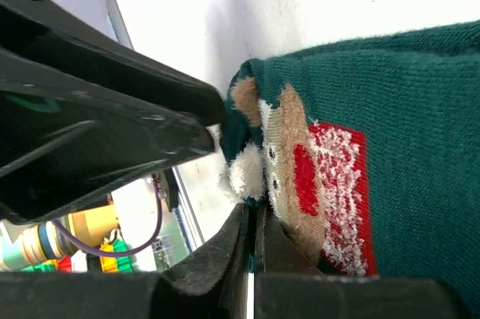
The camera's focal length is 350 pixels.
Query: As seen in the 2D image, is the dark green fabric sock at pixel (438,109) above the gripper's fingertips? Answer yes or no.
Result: yes
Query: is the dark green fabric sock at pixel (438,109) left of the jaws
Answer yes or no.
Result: no
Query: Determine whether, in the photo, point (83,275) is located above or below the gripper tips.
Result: below
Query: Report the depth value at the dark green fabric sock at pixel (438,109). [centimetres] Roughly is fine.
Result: about 6cm
